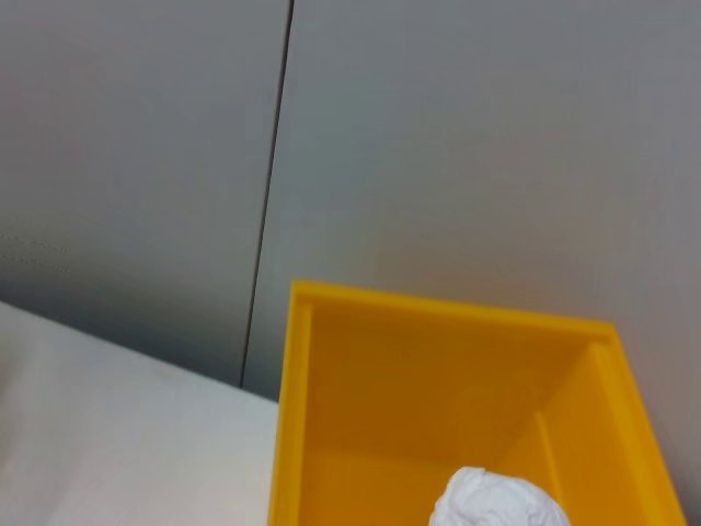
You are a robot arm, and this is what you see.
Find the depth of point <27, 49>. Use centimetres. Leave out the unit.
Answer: 29.1
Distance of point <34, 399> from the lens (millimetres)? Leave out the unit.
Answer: 332
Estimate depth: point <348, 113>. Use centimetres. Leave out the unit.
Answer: 27.7
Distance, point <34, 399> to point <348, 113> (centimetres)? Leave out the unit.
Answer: 21.1
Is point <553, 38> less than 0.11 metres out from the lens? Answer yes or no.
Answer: No.
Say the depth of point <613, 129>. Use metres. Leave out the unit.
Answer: 0.254
